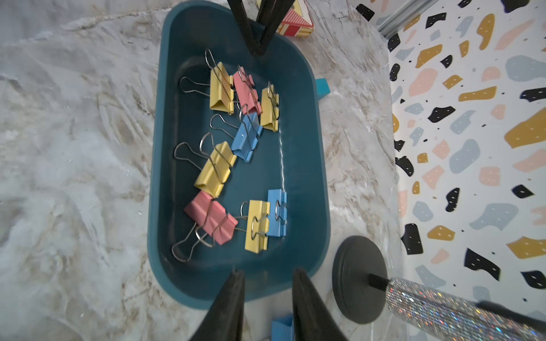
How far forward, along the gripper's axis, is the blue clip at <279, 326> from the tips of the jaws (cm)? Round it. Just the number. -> 5
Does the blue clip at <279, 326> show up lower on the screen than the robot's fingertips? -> yes
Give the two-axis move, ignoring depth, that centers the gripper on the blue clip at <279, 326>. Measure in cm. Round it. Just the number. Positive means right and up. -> (1, -15)
